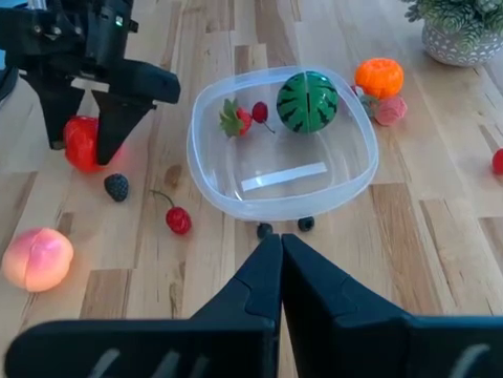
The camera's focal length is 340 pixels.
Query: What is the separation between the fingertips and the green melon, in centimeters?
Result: roughly 25.2 cm
